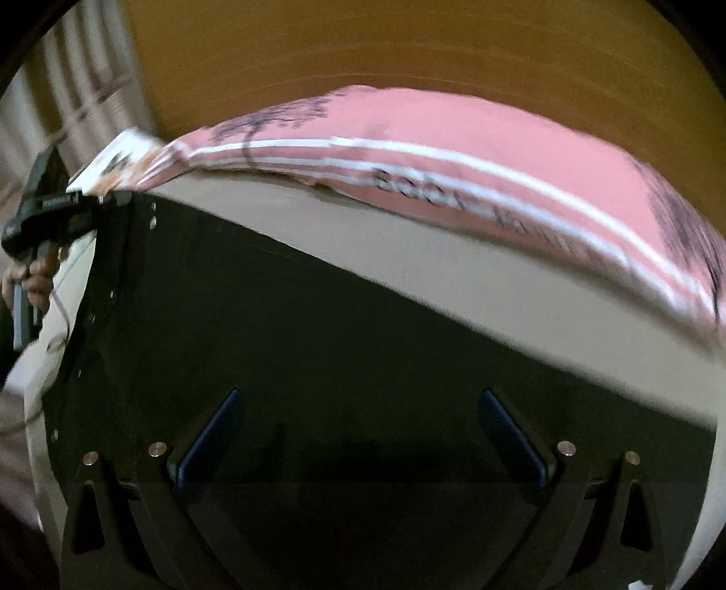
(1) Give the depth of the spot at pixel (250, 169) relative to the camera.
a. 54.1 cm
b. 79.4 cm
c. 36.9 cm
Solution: c.
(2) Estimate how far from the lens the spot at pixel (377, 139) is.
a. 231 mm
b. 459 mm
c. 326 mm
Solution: a.
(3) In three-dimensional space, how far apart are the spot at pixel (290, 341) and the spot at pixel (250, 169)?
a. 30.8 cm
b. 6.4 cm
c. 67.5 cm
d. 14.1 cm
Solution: a.
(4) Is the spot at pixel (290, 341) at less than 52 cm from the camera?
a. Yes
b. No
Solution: a.
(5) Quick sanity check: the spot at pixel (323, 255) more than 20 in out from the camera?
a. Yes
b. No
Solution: b.
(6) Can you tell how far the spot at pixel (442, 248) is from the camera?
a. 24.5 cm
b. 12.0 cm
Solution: a.
